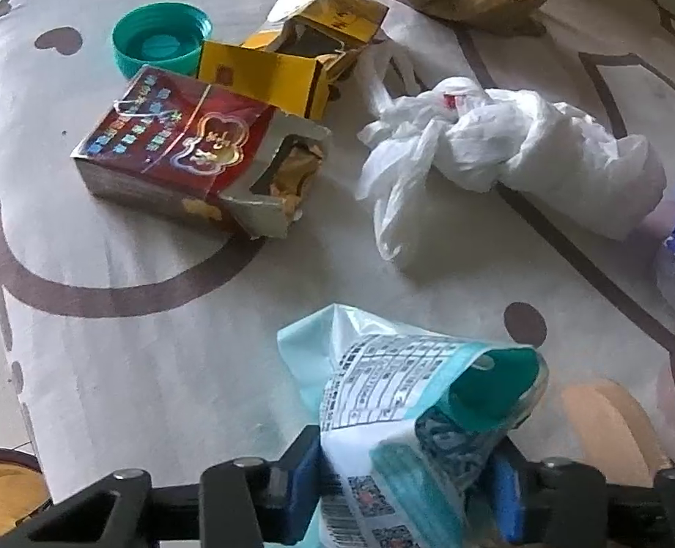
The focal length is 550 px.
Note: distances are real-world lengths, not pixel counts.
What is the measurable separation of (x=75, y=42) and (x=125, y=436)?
201mm

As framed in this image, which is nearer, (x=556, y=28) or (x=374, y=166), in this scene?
(x=374, y=166)

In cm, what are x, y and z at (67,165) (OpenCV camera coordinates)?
(-11.5, -4.7, 20.9)

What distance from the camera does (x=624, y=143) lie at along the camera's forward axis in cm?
20.8

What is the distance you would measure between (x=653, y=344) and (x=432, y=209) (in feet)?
0.40

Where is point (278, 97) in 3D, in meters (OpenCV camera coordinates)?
(-0.025, -0.073, 0.219)

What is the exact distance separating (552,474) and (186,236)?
155 millimetres

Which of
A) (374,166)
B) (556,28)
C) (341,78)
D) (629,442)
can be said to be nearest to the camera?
(629,442)

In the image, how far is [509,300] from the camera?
220 millimetres

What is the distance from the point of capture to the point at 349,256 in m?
0.21

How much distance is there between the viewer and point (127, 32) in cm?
23.8

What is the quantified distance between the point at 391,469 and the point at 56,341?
0.13 metres

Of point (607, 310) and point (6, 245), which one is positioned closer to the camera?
point (6, 245)

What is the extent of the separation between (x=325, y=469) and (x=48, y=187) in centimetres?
16.4

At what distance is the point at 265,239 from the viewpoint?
0.21 metres

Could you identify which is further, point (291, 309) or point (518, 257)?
point (518, 257)

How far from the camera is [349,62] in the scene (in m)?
0.23

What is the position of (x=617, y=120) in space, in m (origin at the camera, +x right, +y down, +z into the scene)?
(0.170, -0.099, 0.298)

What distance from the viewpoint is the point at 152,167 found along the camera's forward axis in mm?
187

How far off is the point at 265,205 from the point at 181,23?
0.13m

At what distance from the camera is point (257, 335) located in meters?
0.19

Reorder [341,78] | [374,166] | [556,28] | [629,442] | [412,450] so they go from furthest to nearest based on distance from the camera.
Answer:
[556,28], [341,78], [374,166], [629,442], [412,450]

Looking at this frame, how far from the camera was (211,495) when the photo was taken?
0.09 m
